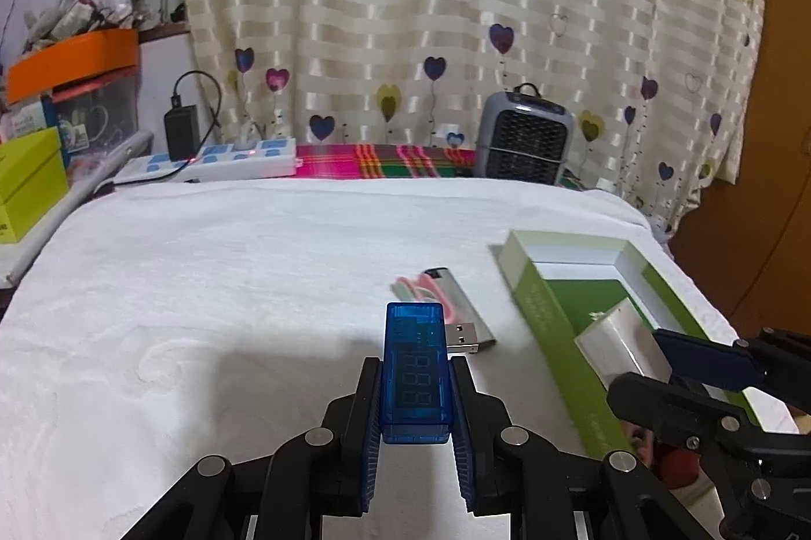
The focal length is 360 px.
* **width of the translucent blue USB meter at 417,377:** 0.8 inches.
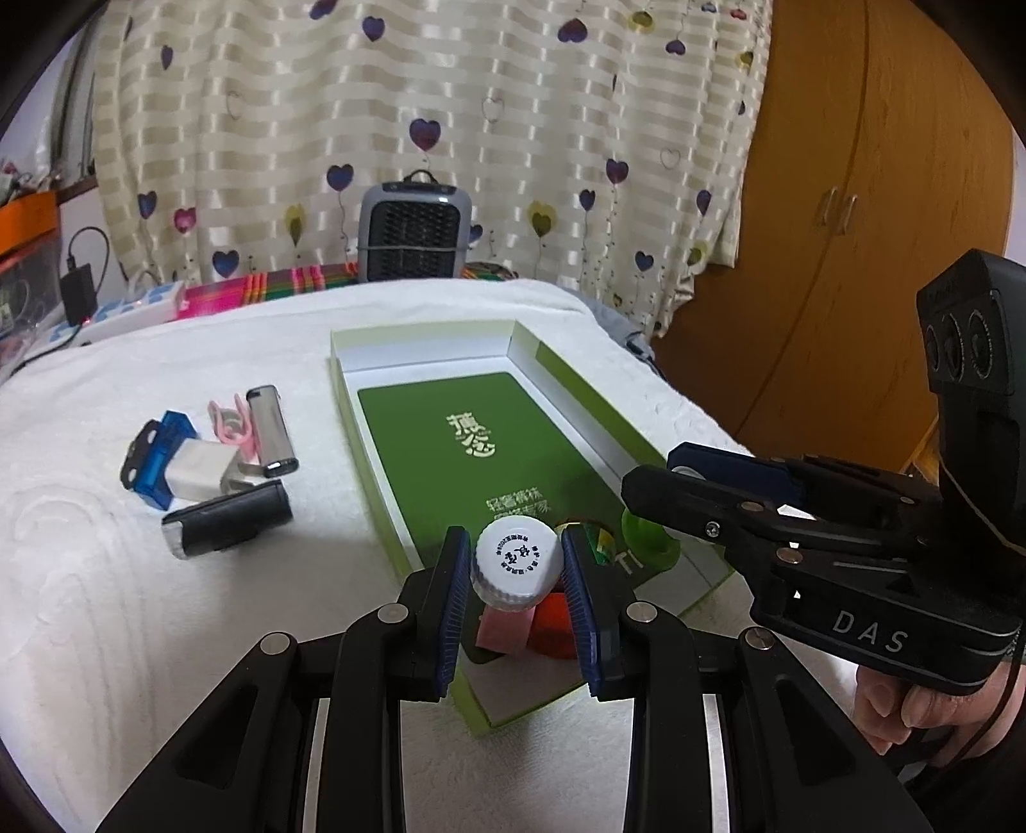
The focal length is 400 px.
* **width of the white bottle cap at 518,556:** 0.9 inches.
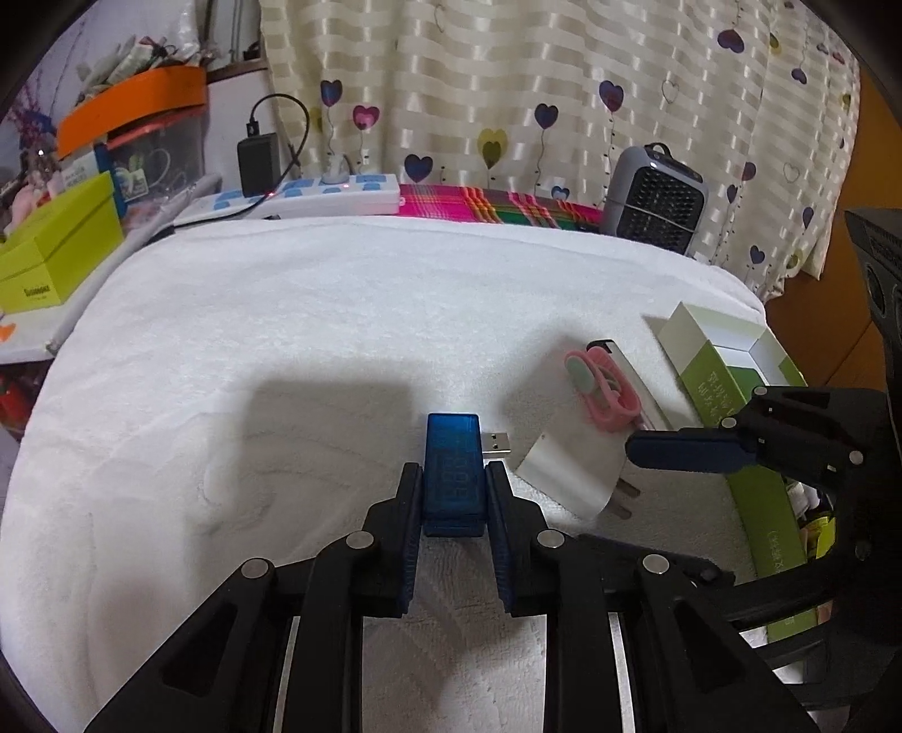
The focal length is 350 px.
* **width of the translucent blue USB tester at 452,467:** 0.8 inches.
